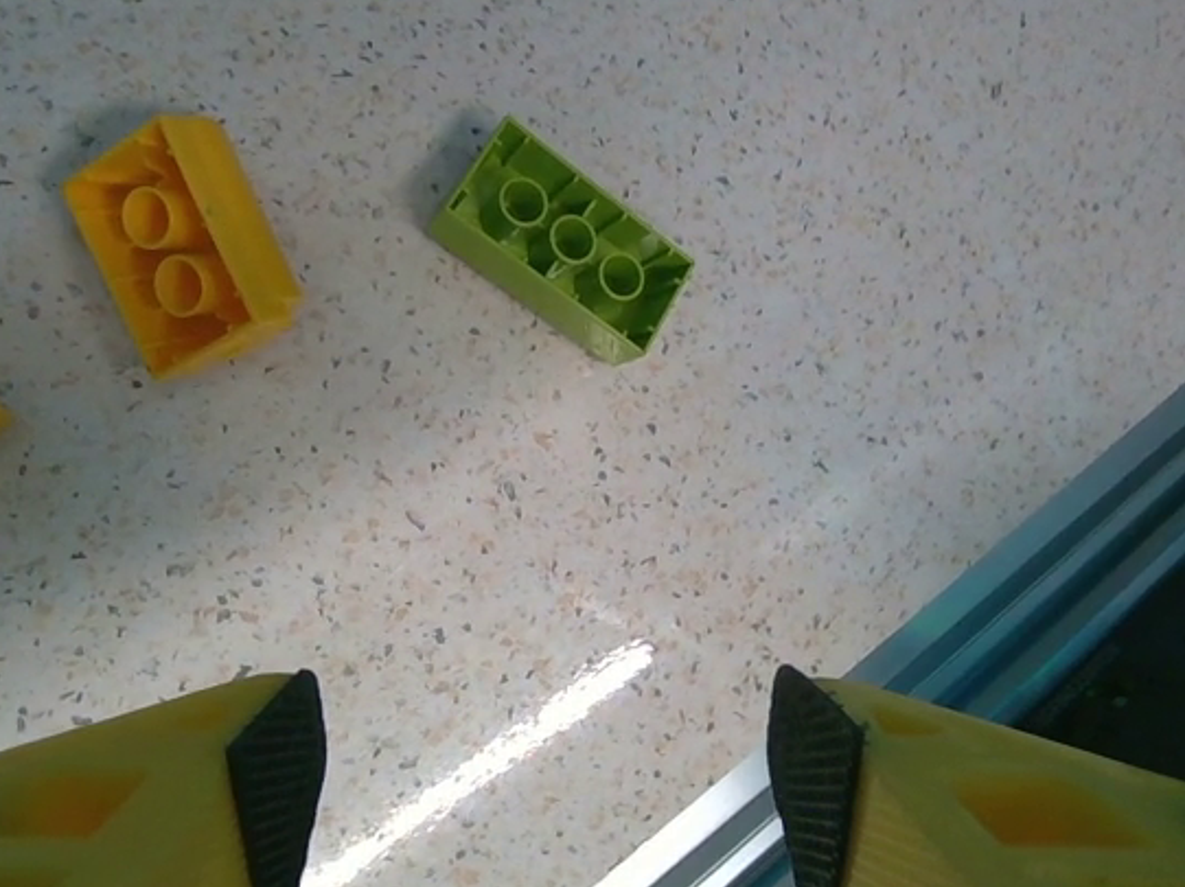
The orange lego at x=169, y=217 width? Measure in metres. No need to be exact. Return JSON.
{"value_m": 0.04}

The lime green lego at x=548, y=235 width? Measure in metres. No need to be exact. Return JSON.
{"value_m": 0.04}

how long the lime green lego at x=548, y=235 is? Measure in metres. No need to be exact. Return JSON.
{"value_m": 0.06}

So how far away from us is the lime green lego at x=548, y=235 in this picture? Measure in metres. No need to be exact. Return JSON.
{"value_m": 0.22}

